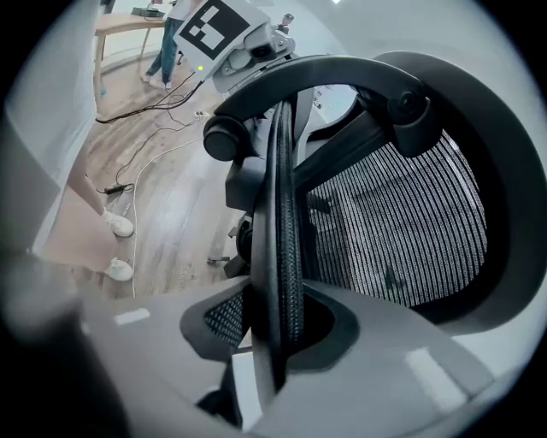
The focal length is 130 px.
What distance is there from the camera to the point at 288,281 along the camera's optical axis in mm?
79

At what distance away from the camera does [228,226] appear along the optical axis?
3.657 ft

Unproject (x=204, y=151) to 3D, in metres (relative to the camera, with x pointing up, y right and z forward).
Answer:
(0.655, -0.720, 1.140)

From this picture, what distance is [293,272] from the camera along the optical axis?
3.21 inches

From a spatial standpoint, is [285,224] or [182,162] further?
[182,162]

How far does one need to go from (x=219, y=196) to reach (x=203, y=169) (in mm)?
299

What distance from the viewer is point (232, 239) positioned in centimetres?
109.8

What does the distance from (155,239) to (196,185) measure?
21.33 inches

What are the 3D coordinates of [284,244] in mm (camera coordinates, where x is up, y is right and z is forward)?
(-20, 6, 89)

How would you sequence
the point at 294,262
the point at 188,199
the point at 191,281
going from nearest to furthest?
1. the point at 294,262
2. the point at 191,281
3. the point at 188,199

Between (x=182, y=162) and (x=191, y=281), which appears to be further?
(x=182, y=162)

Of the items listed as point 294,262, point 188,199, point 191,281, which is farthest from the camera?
point 188,199

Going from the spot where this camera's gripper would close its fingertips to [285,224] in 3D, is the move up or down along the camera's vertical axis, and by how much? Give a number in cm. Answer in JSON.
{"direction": "up", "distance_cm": 4.7}

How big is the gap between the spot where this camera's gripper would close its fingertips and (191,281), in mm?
984

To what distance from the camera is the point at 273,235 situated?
9.2 cm

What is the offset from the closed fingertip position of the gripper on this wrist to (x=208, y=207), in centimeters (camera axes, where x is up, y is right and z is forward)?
(12.7, -56.8, 92.1)

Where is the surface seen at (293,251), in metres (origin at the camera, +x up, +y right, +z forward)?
(-0.024, 0.013, 0.087)

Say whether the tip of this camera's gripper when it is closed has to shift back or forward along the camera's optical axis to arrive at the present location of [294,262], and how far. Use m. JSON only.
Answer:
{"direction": "back", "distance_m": 0.022}

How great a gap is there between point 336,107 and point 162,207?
342.2 cm

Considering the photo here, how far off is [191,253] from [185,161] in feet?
2.65

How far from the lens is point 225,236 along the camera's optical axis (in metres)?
1.06

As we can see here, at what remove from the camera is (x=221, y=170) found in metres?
1.23

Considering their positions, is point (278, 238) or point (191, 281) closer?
point (278, 238)

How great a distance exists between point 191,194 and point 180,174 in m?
0.21

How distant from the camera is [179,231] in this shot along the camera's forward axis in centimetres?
81.8

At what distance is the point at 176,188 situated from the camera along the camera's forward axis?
34.38 inches
